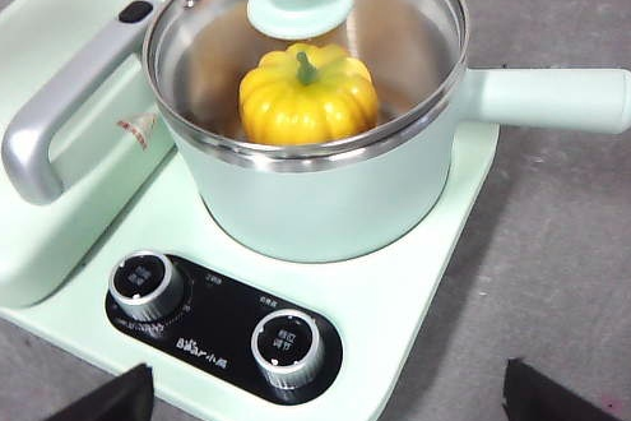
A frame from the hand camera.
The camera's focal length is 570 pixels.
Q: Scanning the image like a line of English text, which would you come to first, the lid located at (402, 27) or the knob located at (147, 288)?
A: the knob
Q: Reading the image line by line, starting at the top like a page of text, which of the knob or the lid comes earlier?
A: the lid
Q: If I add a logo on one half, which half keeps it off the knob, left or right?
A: right
